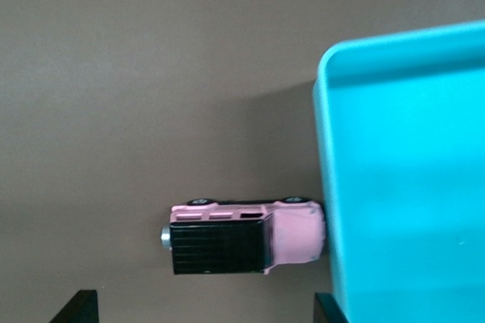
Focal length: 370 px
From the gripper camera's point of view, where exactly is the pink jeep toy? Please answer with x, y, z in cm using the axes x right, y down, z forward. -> (-1.6, 5.1, 27.0)
